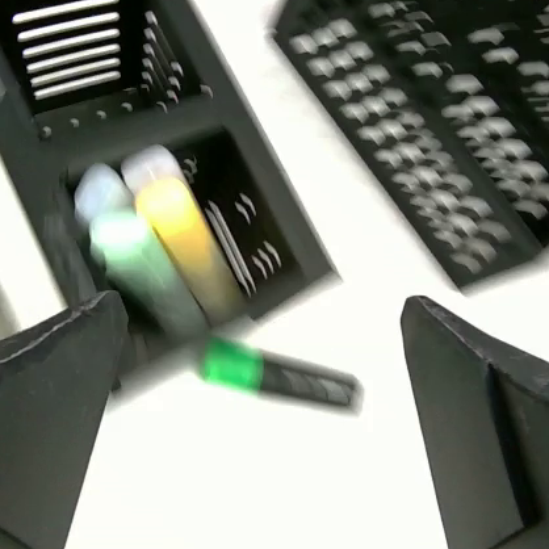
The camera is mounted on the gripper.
Prompt: my fingertips and the yellow highlighter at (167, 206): how far apart?
(a) 18.0 cm
(b) 5.2 cm
(c) 7.9 cm
(d) 11.9 cm
Response: (c)

